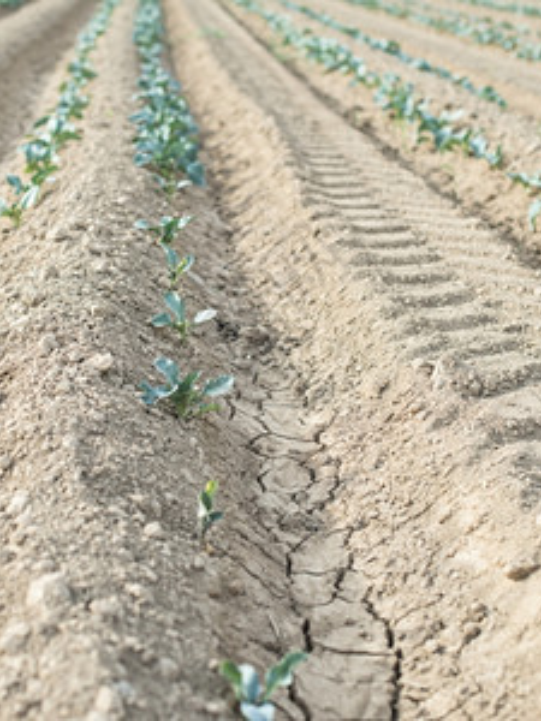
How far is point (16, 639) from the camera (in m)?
2.287
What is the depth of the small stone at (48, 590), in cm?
238.5
